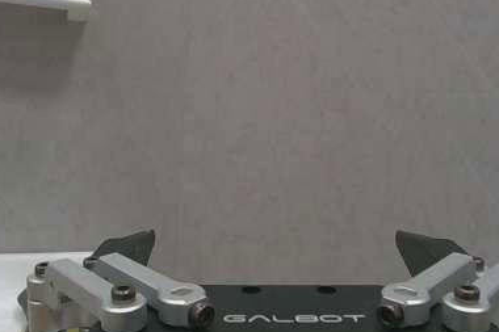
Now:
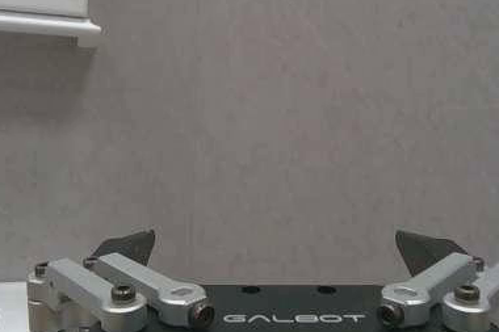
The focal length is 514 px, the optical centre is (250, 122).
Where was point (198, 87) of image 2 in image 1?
[188, 65]
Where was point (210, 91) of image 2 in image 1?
[200, 69]
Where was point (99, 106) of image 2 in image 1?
[87, 81]
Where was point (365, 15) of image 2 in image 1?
out of view
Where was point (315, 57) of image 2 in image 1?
[307, 39]
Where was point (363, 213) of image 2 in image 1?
[348, 196]
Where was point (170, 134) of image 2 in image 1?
[158, 111]
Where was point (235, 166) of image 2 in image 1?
[223, 145]
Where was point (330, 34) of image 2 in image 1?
[322, 17]
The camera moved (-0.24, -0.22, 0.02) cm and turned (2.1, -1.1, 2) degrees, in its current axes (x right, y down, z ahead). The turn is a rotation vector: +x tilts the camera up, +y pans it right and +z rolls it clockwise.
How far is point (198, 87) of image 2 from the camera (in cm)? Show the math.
Same point in image 1: (188, 65)
Lens distortion: small
Corrected for the turn = (188, 65) rotated by (-2.1, 1.1, -2) degrees = (197, 86)
Parallax in x = 197 - 198 = -1 px, too small to triangulate
Estimated depth ≈ 84.3 cm
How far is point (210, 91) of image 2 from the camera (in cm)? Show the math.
Same point in image 1: (200, 69)
Lens distortion: small
Corrected for the turn = (200, 69) rotated by (-2.1, 1.1, -2) degrees = (209, 90)
Parallax in x = 209 - 210 = -1 px, too small to triangulate
Estimated depth ≈ 84.8 cm
